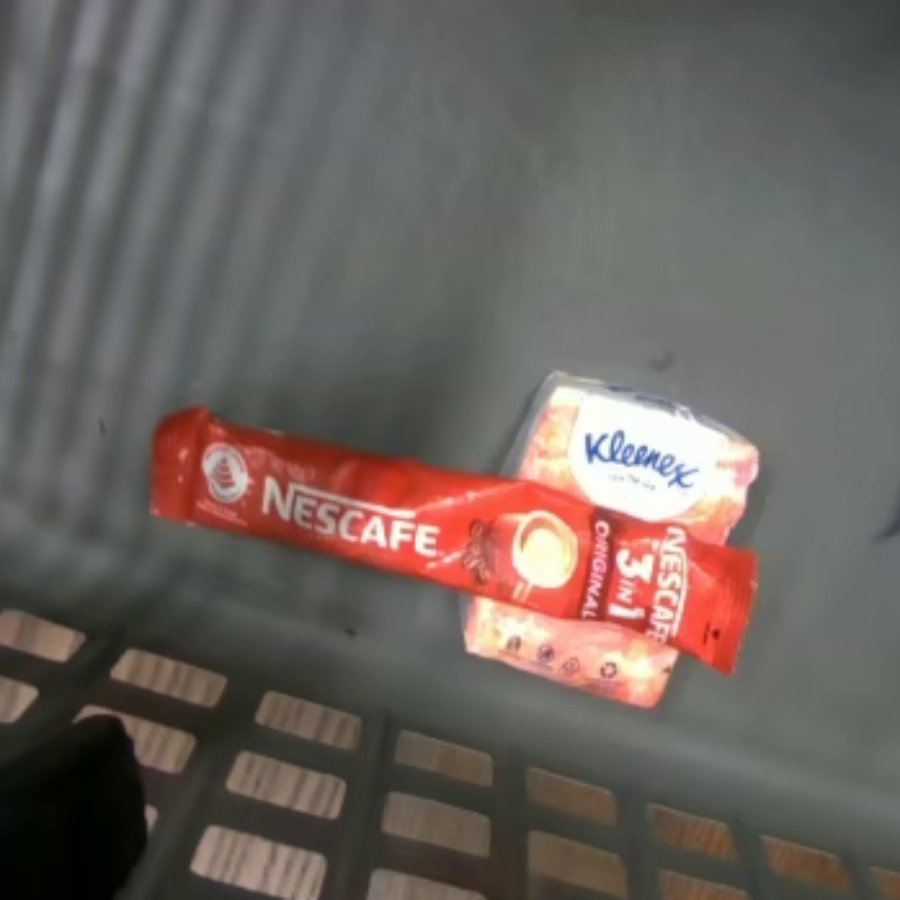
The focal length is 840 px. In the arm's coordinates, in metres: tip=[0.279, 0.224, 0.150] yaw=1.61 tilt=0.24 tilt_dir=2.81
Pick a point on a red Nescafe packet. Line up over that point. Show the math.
Red Nescafe packet: pixel (496, 537)
Where the gripper would land: (497, 503)
Offset right in the image ≈ 0.000 m
Offset up in the image ≈ -0.008 m
Image right, in the arm's axes = (cos(yaw), sin(yaw)) = (cos(1.61), sin(1.61)) = (-0.039, 0.999)
Image up, in the arm's axes = (-sin(yaw), cos(yaw)) = (-0.999, -0.039)
Move = offset right · image right + offset up · image up = 0.000 · (-0.039, 0.999) + (-0.008) · (-0.999, -0.039) = (0.008, 0.000) m
Goal = tip + move = (0.279, 0.224) + (0.008, 0.000) = (0.287, 0.224) m
Length of the move = √(0.008² + 0.000²) = 0.008 m
Lined up to begin with (within 0.02 m)? 0.008 < 0.02, so yes
